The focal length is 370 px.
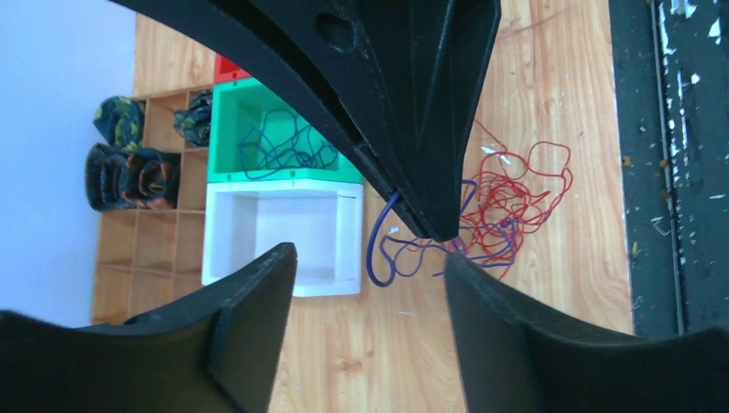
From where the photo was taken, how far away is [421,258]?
411 mm

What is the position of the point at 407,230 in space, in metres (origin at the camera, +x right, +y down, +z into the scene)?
(0.041, 0.022, 0.420)

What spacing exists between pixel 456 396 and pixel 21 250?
22.98 inches

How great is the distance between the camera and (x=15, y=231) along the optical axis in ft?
1.596

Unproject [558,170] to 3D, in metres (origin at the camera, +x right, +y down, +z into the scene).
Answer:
(0.183, -0.039, 0.362)

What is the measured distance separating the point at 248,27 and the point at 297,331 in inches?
17.08

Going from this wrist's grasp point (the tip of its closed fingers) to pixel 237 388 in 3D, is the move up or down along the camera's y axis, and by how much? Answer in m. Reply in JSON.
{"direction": "down", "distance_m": 0.020}

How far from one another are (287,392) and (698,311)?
1.436 feet

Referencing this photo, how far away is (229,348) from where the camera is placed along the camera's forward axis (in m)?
0.075

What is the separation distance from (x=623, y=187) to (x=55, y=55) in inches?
29.62

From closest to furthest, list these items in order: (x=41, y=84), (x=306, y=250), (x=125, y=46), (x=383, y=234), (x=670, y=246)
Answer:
(x=670, y=246), (x=383, y=234), (x=306, y=250), (x=41, y=84), (x=125, y=46)

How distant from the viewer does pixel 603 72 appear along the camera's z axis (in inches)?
13.86

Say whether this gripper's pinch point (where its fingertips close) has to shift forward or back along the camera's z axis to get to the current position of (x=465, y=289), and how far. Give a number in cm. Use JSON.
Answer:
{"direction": "back", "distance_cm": 4.3}

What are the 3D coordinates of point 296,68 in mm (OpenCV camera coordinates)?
(-19, -36, 94)

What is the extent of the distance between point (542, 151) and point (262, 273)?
338 mm

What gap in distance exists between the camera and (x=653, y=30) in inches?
13.37

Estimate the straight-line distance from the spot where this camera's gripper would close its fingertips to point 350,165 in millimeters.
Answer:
270

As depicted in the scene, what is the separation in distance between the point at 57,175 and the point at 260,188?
1.164 feet

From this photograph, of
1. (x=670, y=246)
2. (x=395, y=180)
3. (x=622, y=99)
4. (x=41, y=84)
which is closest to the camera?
(x=395, y=180)

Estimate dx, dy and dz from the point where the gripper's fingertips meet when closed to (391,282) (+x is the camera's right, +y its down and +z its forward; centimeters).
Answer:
(2.4, 6.3, 27.2)

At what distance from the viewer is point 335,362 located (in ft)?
1.453

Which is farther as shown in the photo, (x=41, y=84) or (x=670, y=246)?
(x=41, y=84)

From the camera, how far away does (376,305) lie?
428 millimetres

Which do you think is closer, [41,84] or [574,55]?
[574,55]

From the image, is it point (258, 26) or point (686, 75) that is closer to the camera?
point (258, 26)

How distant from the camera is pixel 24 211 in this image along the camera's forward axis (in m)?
0.496

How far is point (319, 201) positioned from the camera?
46.6cm
